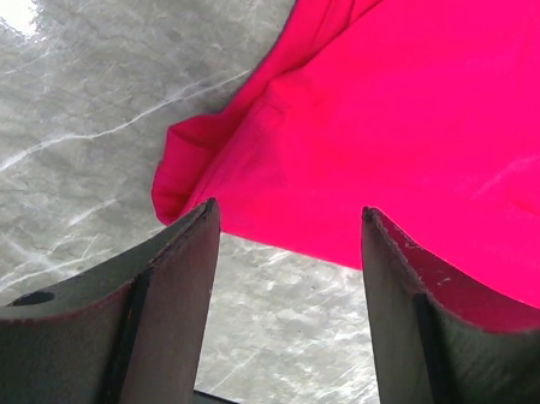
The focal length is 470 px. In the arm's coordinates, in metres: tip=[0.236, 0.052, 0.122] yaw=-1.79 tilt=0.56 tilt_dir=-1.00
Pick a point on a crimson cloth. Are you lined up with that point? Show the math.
Crimson cloth: at (456, 81)
Where the gripper would land: (209, 94)
Offset right in the image ≈ 0.153 m
Offset up in the image ≈ -0.011 m, after correcting for the viewing angle (in raw pixels, the point is above the landing spot)
Image right, in the arm's axes = (cos(yaw), sin(yaw)) = (cos(-1.79), sin(-1.79)) = (-0.217, -0.976)
Image up, in the arm's axes = (-sin(yaw), cos(yaw)) = (0.976, -0.217)
Move = offset right × image right + offset up × image up = 0.153 × (-0.217, -0.976) + (-0.011) × (0.976, -0.217) = (-0.044, -0.147) m
Goal = tip + move = (0.236, 0.052) + (-0.044, -0.147) = (0.192, -0.095) m
Length of the move = √((-0.044)² + (-0.147)²) = 0.153 m
Lined up (within 0.02 m)? 0.153 ≥ 0.02, so no
